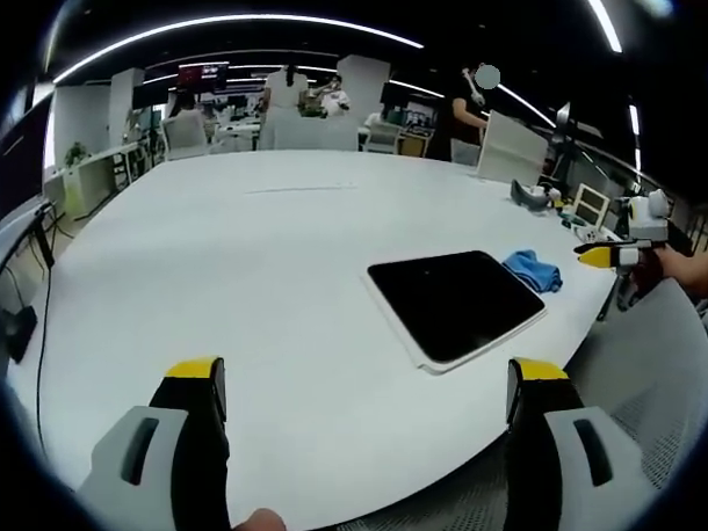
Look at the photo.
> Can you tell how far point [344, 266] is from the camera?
Point [344, 266] sits about 33.7 cm away.
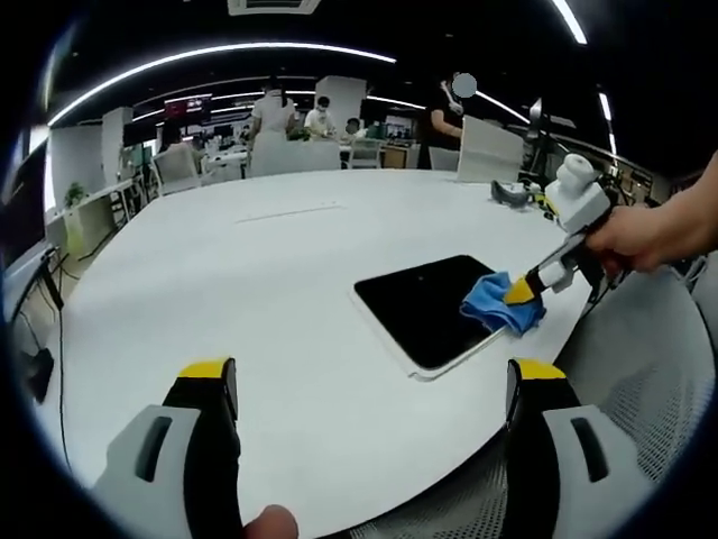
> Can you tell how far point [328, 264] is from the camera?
Point [328, 264] sits about 38.5 cm away.
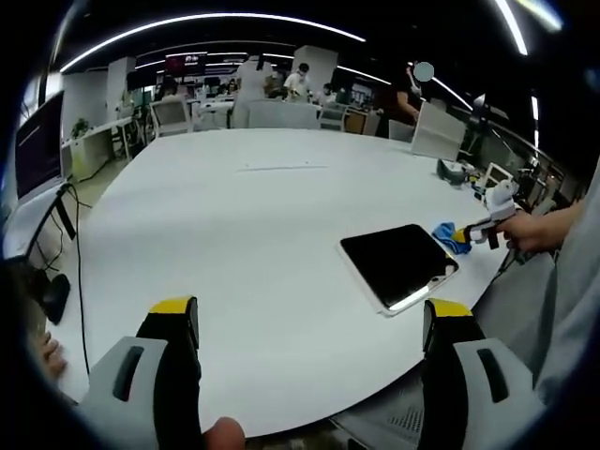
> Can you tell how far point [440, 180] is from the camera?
Point [440, 180] sits about 80.4 cm away.
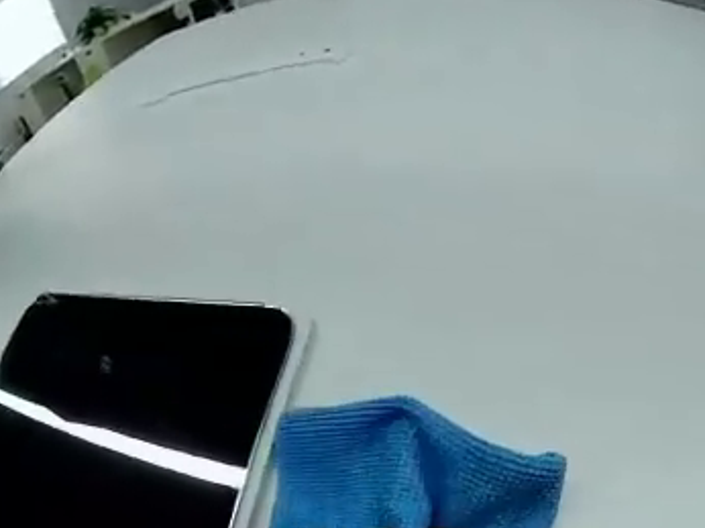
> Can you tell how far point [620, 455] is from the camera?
Point [620, 455] sits about 11.3 cm away.
